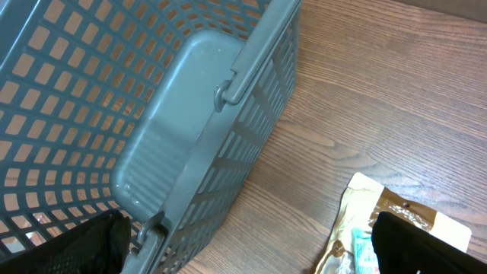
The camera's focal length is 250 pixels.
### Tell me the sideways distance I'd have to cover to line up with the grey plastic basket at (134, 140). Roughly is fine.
left 21 cm

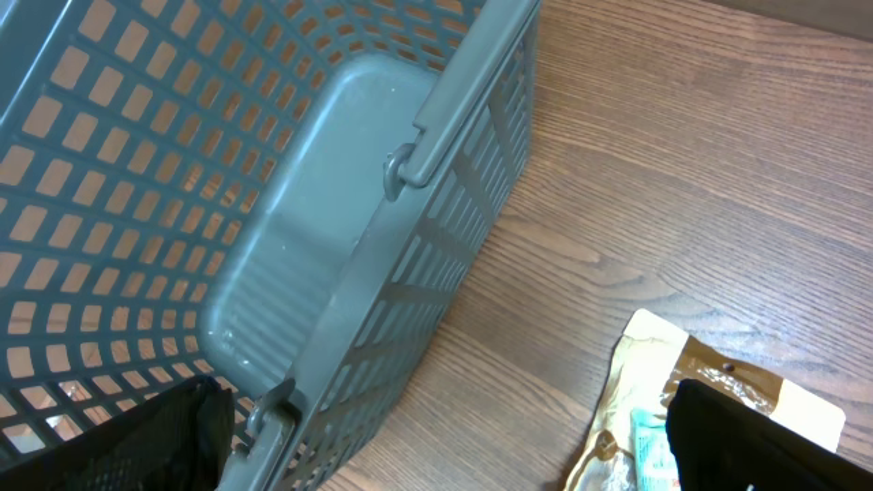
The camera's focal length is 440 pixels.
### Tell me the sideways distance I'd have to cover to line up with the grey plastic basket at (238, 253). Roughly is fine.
left 21 cm

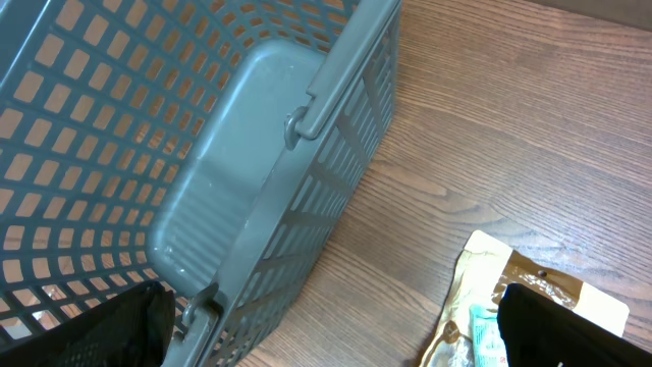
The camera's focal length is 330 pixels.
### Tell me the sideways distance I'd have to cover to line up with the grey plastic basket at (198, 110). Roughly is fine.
left 17 cm

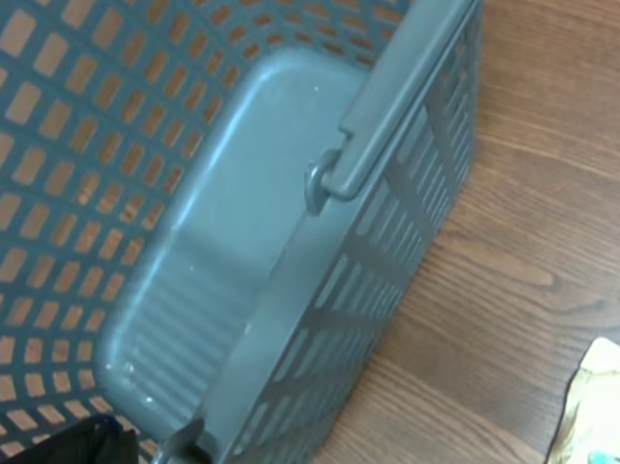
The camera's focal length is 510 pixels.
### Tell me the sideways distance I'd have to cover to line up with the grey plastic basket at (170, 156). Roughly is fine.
left 17 cm

